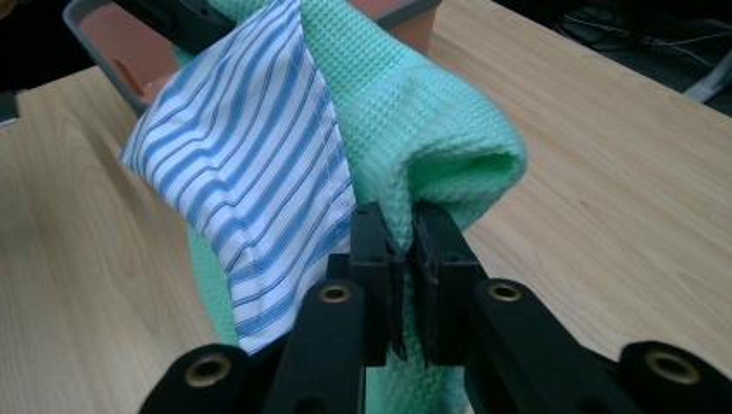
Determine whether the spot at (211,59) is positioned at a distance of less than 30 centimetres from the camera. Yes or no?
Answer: yes
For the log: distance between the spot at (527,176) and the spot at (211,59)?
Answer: about 25.3 centimetres
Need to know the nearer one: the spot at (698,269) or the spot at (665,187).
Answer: the spot at (698,269)
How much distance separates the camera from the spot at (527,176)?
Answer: about 30.3 centimetres
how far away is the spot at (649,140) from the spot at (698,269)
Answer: about 12.5 centimetres
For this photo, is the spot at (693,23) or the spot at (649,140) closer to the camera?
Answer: the spot at (649,140)
